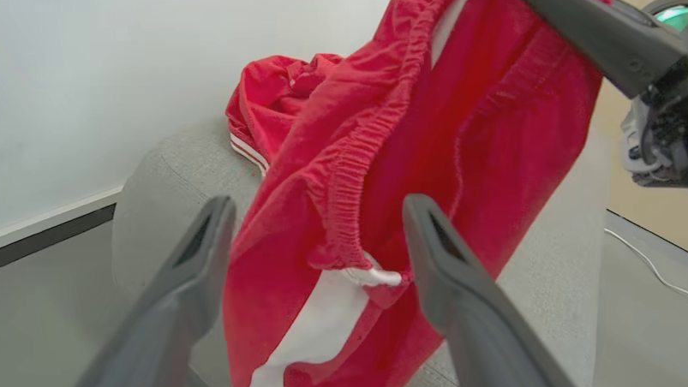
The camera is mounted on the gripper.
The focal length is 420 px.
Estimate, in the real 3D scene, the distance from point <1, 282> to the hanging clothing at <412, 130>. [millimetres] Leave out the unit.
725
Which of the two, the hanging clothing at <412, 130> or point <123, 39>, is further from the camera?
point <123, 39>
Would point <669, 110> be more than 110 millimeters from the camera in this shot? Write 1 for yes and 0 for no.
1
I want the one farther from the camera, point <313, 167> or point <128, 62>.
point <128, 62>
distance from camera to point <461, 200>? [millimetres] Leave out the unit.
229
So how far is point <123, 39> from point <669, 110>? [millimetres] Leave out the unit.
682
